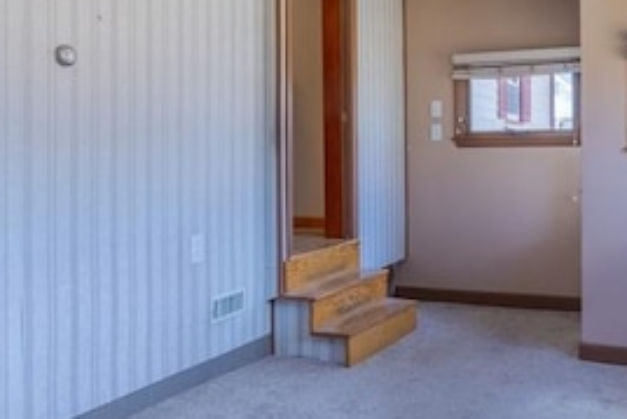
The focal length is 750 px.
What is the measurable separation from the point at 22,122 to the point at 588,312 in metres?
2.73

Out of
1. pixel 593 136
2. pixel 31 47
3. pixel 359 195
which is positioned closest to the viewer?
pixel 31 47

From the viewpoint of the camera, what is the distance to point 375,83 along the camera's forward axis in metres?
4.90

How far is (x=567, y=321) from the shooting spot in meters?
4.60

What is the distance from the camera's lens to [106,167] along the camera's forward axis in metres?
2.94

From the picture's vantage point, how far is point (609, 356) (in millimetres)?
3671

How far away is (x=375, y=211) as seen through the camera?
16.1 ft

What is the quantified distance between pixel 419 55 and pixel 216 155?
2264 millimetres

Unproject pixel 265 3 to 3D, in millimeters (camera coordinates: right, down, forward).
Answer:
(-241, -1066, 3814)

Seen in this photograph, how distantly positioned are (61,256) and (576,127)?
3.37 meters

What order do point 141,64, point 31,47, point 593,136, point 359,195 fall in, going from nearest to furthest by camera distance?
point 31,47, point 141,64, point 593,136, point 359,195

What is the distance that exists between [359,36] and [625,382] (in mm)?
2535

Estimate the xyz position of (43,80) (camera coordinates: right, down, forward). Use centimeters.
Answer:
(-93, -45, 266)

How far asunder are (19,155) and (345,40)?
2386 millimetres

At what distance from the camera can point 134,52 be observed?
9.96ft

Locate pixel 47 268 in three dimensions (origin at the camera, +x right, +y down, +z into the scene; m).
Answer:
(-0.92, 0.20, 2.72)

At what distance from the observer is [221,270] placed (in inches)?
141

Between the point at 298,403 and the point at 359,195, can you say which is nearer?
the point at 298,403

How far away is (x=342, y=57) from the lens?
450 centimetres

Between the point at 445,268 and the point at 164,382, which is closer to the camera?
the point at 164,382

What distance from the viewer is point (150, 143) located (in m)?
3.14

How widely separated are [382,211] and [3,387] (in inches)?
114

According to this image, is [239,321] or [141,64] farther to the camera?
[239,321]
